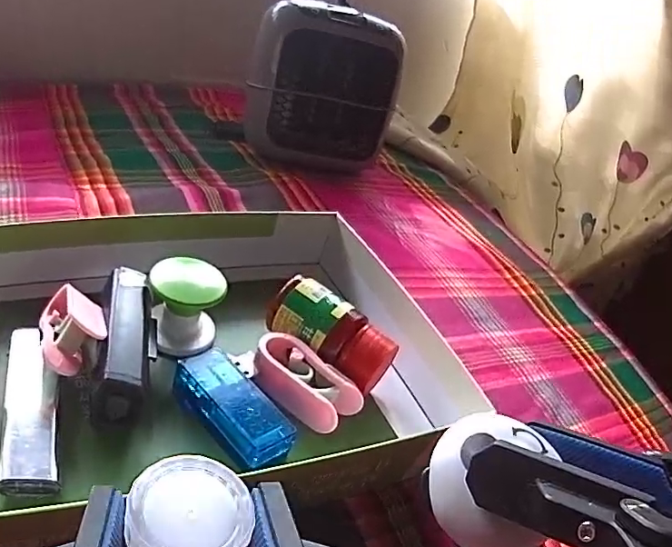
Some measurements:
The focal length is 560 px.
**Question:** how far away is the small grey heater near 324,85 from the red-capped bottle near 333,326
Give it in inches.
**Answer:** 9.5 in

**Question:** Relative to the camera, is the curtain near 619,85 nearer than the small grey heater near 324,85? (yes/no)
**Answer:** no

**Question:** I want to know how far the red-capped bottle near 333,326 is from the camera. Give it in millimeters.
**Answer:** 242 mm

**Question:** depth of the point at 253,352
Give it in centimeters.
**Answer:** 25.3 cm

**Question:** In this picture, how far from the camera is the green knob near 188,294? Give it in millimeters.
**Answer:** 224 mm

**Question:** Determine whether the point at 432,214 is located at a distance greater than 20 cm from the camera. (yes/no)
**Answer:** yes

